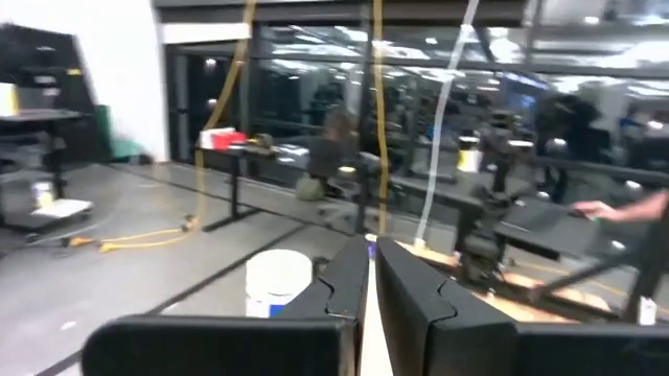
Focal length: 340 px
Input: Which one's further back, point x=79, y=186 or point x=567, y=87? Reply in plain English.
Output: Between point x=567, y=87 and point x=79, y=186, the one that lies farther from the camera is point x=79, y=186.
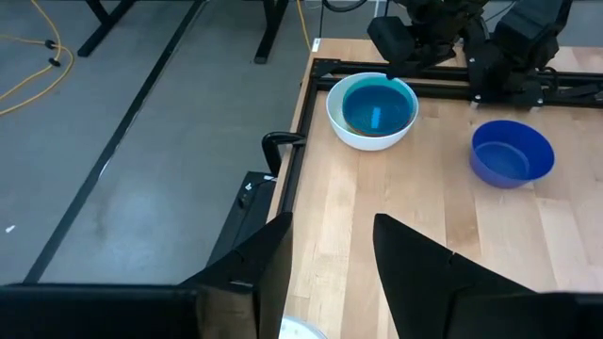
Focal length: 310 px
Input: Which one's further back, point x=298, y=326 or point x=362, y=96? Reply in plain English.
Output: Between point x=362, y=96 and point x=298, y=326, the one that lies farther from the camera is point x=362, y=96.
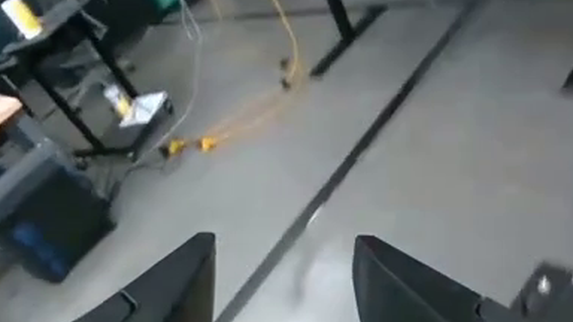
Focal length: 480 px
Input: Which one's further back, point x=11, y=122 or point x=393, y=252? Reply in plain English.
Output: Between point x=393, y=252 and point x=11, y=122, the one that lies farther from the camera is point x=11, y=122.
